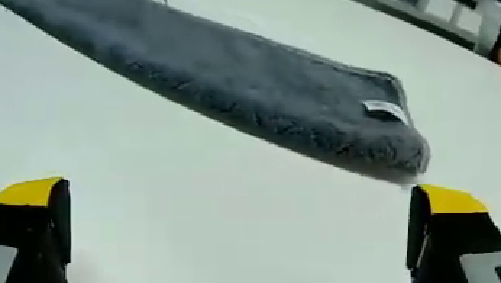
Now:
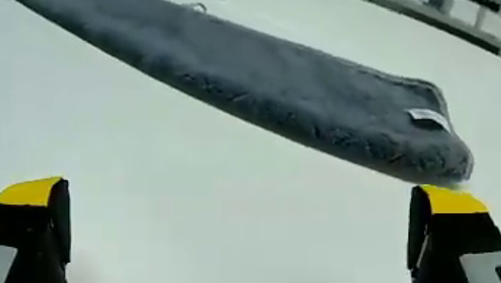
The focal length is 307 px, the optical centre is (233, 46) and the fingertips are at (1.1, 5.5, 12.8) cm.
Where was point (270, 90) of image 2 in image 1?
[214, 79]
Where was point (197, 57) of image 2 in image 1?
[147, 47]
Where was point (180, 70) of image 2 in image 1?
[129, 59]
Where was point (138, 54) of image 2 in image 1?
[90, 44]
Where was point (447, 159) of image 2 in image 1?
[399, 151]
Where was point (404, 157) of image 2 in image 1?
[352, 147]
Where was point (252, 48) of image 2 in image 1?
[205, 38]
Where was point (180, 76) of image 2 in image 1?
[129, 64]
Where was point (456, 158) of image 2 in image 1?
[411, 151]
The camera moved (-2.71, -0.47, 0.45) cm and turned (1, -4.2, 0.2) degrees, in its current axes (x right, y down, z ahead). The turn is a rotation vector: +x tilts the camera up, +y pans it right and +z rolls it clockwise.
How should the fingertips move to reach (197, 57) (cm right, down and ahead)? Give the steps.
Same point in image 1: (147, 47)
Lens distortion: too large to triangulate
Depth by eye ≈ 29.9 cm
Right of the camera = (x - centre x) · depth / focal length = (197 - 233) · 29.9 / 307 = -3.5 cm
Down from the camera = (y - centre y) · depth / focal length = (57 - 46) · 29.9 / 307 = 1.1 cm
Offset = (right, down, depth) - fingertips = (-3.5, 1.1, 29.9) - (1.1, 5.5, 12.8) = (-4.6, -4.4, 17.1) cm
Between the fingers? no
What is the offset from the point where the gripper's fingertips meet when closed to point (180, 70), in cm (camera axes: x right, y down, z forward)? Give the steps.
Same point in image 1: (129, 59)
Lens distortion: too large to triangulate
Depth by eye ≈ 27.3 cm
Right of the camera = (x - centre x) · depth / focal length = (180 - 233) · 27.3 / 307 = -4.7 cm
Down from the camera = (y - centre y) · depth / focal length = (70 - 46) · 27.3 / 307 = 2.1 cm
Offset = (right, down, depth) - fingertips = (-4.7, 2.1, 27.3) - (1.1, 5.5, 12.8) = (-5.8, -3.4, 14.5) cm
Between the fingers? no
